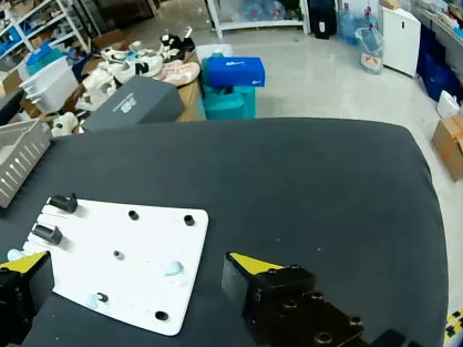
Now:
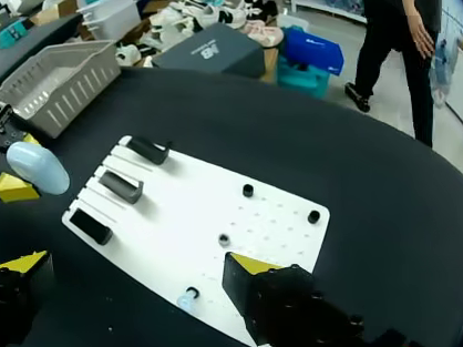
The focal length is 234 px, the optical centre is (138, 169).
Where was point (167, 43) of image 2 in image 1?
[96, 105]
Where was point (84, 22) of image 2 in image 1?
[28, 96]
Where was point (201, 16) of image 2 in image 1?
[119, 73]
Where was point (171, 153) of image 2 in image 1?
[79, 202]
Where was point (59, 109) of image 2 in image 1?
[4, 183]
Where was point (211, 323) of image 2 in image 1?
[119, 318]
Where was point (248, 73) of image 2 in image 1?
[167, 116]
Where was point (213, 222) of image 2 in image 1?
[110, 243]
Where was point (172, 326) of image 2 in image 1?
[95, 327]
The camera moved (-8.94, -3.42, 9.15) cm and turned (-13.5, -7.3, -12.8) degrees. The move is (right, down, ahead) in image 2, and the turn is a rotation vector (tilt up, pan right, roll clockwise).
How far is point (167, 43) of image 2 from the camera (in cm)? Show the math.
Match in image 1: (96, 105)
Lens distortion: too large to triangulate
Estimated depth: about 84.9 cm
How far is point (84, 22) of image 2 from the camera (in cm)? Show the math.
Match in image 1: (28, 96)
Lens distortion: too large to triangulate
Estimated depth: about 151.1 cm
